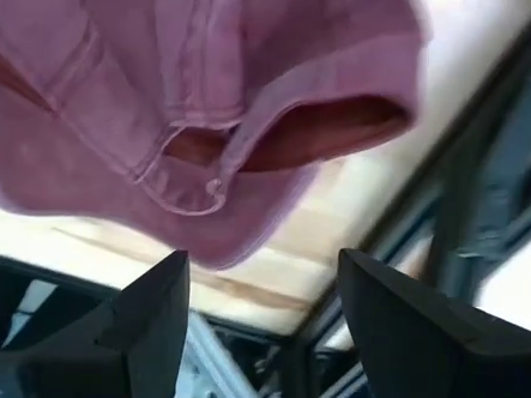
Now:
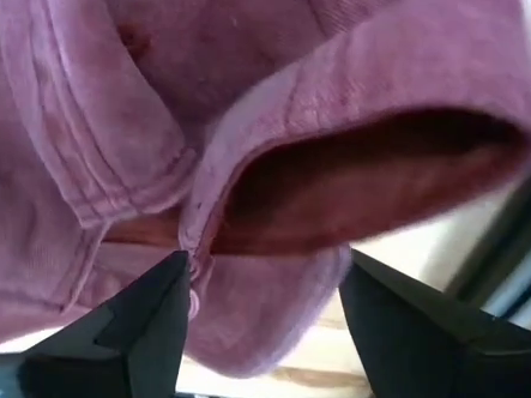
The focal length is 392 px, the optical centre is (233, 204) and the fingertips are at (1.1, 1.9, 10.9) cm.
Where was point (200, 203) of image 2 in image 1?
[247, 136]
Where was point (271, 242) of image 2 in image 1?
[277, 161]
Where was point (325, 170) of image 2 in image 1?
[317, 120]
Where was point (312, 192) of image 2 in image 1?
[307, 131]
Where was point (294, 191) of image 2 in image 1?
[297, 129]
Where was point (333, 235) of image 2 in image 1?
[314, 155]
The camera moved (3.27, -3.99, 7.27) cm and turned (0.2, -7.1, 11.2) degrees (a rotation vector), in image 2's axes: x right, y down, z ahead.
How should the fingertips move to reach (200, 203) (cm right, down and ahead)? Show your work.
In image 1: (247, 136)
Lens distortion: small
Without the rotation = (247, 136) rotated by (-0.2, 7.1, -11.2) degrees = (282, 131)
Disparity in x = 282 - 200 = 82 px
Pixels from centre = 282 - 233 = 49 px
Depth = (focal length · move right - pixels from centre · move ahead) / disparity = (392 · 3.27 - 49 · 7.27) / 82 = (1281.84 - 356.23) / 82 = 925.61 / 82 = 11.3 cm
Right of the camera = (x - centre x) · depth / focal length = (200 - 233) · 11.3 / 392 = -1.0 cm
Down from the camera = (y - centre y) · depth / focal length = (203 - 204) · 11.3 / 392 = 0.0 cm
Offset = (right, down, depth) - fingertips = (-1.0, 0.0, 11.3) - (1.1, 1.9, 10.9) = (-2.1, -1.9, 0.4) cm
Is that point where the fingertips would close? maybe
